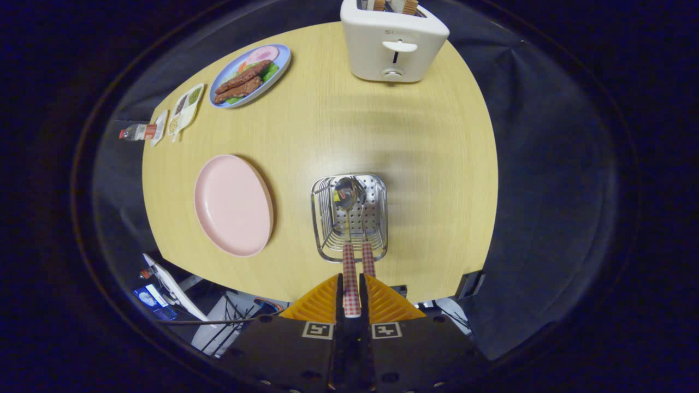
### Is distance camera to the pink plate seen at (234, 204) smaller than 600 millimeters? Yes or no?
yes

### Between pixel (232, 220) and the pink plate seen at (234, 204), how far is it?
37 millimeters

### Under 390 millimeters from the camera, pixel (412, 130)? Yes or no?
yes

### Please report the distance between the lens and pixel (332, 174).
267 millimeters

### What is the distance between the camera and pixel (421, 74)?
187 millimeters

### quick check: pixel (232, 220) or pixel (369, 101) closer to cam?
pixel (369, 101)

### Depth of pixel (372, 210) minus depth of pixel (335, 304)?
179 millimeters

